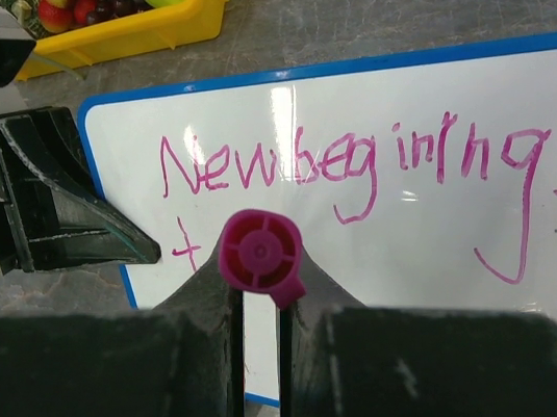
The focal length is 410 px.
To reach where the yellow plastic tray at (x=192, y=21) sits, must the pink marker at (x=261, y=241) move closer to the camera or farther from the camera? Farther.
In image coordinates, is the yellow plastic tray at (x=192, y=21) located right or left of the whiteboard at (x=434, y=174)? Left.
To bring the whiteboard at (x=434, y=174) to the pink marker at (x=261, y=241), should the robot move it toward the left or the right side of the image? Left.
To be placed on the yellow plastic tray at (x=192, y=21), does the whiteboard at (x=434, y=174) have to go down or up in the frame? Up.
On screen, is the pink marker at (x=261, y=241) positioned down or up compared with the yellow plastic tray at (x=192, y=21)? Down.
